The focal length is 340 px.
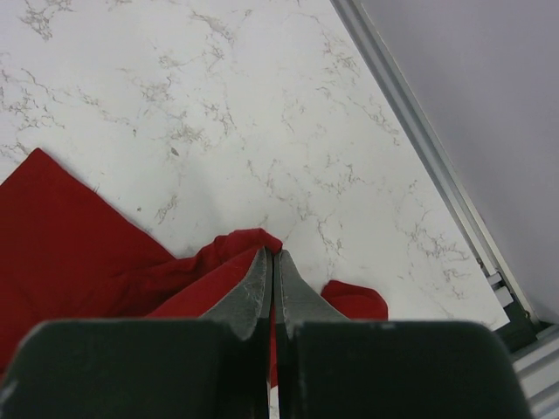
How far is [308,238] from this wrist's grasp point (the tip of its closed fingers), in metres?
0.26

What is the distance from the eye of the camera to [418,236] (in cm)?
41.6

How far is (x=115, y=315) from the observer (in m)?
0.36

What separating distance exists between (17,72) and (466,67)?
540 mm

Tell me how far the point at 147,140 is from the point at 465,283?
425 millimetres

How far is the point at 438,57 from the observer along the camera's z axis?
41.4 cm

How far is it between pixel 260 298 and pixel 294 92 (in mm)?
392

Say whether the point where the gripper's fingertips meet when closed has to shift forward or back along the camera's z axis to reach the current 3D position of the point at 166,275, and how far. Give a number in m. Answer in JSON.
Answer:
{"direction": "forward", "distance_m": 0.226}

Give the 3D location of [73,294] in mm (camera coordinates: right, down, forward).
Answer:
(-224, 92, 371)

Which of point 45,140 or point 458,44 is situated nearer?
point 458,44

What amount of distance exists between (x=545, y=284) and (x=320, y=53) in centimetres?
40.0

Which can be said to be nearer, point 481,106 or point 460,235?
point 481,106

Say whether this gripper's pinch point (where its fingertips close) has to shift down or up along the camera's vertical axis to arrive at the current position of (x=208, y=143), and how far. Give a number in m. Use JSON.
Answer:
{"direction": "up", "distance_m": 0.103}

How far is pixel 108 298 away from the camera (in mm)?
370

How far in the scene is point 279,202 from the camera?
0.41 meters

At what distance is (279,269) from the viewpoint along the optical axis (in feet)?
0.38

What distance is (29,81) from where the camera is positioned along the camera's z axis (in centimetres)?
42.0

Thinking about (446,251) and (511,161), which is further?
(446,251)

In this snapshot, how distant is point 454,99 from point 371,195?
156 mm

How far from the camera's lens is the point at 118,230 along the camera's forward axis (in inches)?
15.25

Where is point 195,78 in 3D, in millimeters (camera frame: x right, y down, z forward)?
(-106, -169, 436)

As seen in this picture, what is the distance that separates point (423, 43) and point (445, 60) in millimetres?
43

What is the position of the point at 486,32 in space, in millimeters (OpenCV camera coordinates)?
(212, -181, 344)

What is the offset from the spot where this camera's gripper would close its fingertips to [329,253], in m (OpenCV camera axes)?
(0.063, 0.030, 0.256)

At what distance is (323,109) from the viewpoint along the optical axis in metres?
0.44
